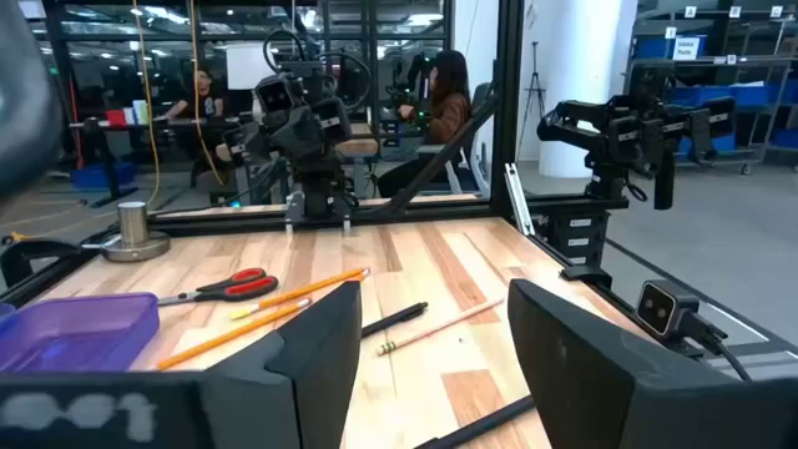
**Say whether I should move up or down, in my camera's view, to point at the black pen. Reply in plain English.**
Down from the camera's view.

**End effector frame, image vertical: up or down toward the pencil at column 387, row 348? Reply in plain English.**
Down, in the camera frame.

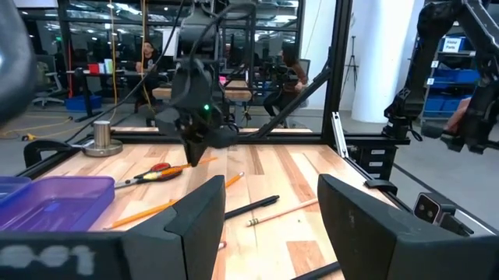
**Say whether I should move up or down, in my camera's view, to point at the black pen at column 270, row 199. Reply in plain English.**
Down from the camera's view.

